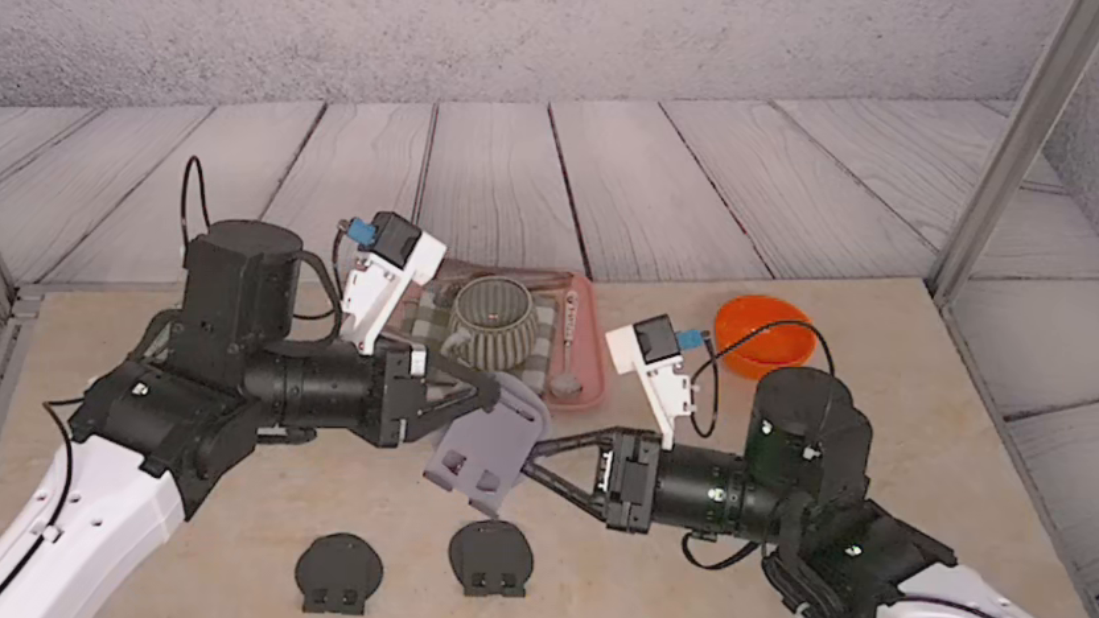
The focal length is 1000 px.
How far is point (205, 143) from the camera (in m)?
1.116
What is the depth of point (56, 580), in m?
0.469
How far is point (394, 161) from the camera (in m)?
1.138
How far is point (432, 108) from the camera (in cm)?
109.0
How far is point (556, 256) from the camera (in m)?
1.241
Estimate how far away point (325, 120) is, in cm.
110.0
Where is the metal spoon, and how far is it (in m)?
(563, 387), 1.109 m
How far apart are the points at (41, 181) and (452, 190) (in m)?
0.477
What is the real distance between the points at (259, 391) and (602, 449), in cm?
24.1
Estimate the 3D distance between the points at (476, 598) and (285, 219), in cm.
51.0
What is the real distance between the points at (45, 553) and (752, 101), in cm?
89.1
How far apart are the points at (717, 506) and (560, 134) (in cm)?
57.5
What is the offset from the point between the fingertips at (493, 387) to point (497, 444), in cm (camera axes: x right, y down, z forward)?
0.4, 4.0, 1.3
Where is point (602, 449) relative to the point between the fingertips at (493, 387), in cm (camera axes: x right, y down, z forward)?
7.5, 4.3, -0.5
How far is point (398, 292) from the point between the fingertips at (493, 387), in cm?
10.4
